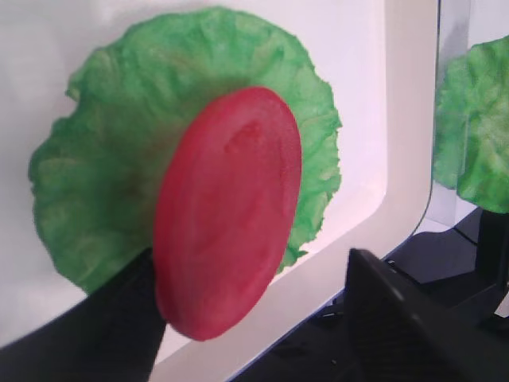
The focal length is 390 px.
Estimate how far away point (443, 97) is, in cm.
26.4
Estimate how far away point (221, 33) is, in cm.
12.4
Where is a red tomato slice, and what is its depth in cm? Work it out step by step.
Position in the image: (227, 203)
Edge pixels: (193, 338), (256, 87)
Span in the image = sqrt((256 - 193)^2 + (338 - 87)^2) = 259 px
Physical span ≈ 7.8 cm
Depth = focal length * physical span / span in the image = 390 * 7.8 / 259 = 11.7 cm
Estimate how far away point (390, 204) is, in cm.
27.3
